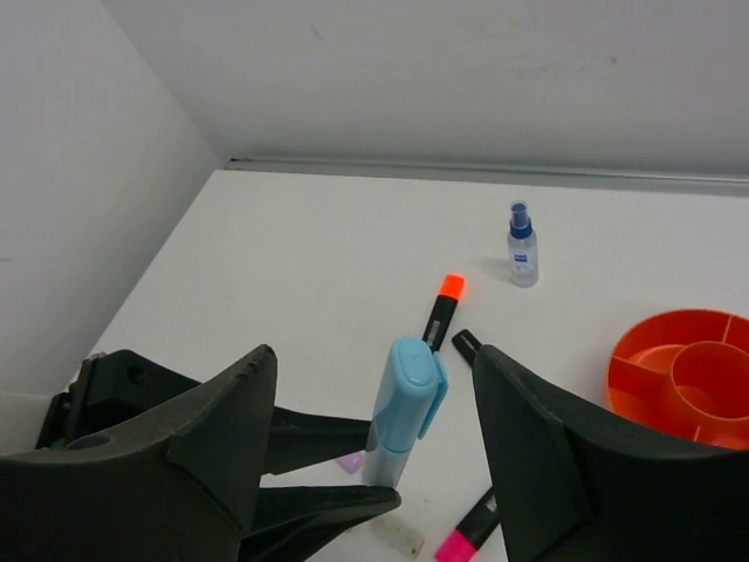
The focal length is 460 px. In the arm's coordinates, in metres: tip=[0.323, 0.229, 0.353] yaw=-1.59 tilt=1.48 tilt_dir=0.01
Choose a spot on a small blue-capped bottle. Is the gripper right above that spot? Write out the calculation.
Small blue-capped bottle: pixel (521, 239)
Spot straight below the gripper: (380, 364)
Offset right in the picture ≈ 0.078 m
Offset up in the picture ≈ 0.261 m
Picture right, in the arm's axes = (cos(yaw), sin(yaw)) = (cos(-1.59), sin(-1.59)) = (-0.019, -1.000)
Picture up, in the arm's axes = (-sin(yaw), cos(yaw)) = (1.000, -0.019)
Move = offset right × picture right + offset up × picture up = 0.078 × (-0.019, -1.000) + 0.261 × (1.000, -0.019) = (0.260, -0.083) m
New position = tip + move = (0.323, 0.229) + (0.260, -0.083) = (0.583, 0.146) m
Distance to move = √(0.260² + (-0.083)²) = 0.273 m
Lined up (within 0.02 m)? 0.273 ≥ 0.02, so no
